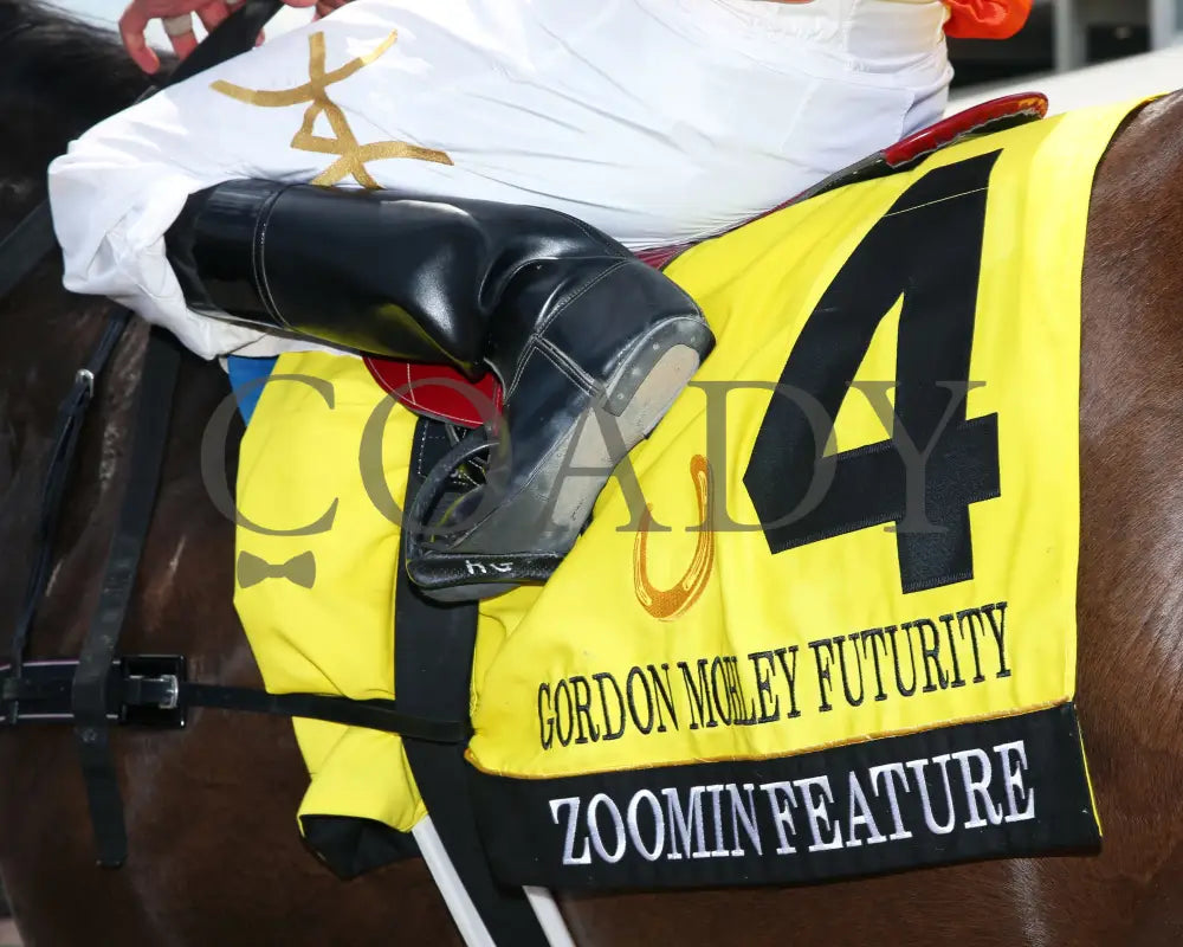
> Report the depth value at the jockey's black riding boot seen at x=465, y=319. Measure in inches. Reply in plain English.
The jockey's black riding boot seen at x=465, y=319 lies at roughly 51.6 inches from the camera.
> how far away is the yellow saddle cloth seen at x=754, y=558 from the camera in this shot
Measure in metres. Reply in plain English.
The estimated depth of the yellow saddle cloth seen at x=754, y=558 from the camera is 1.221 metres.
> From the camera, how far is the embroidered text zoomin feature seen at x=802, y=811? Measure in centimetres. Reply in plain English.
The embroidered text zoomin feature seen at x=802, y=811 is at a depth of 121.7 centimetres.
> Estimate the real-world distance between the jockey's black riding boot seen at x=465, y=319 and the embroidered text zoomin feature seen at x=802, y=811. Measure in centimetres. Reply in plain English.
The Euclidean distance from the jockey's black riding boot seen at x=465, y=319 to the embroidered text zoomin feature seen at x=802, y=811 measures 40.7 centimetres.
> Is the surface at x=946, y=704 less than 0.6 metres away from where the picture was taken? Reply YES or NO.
NO
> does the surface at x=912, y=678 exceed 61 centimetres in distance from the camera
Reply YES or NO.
YES
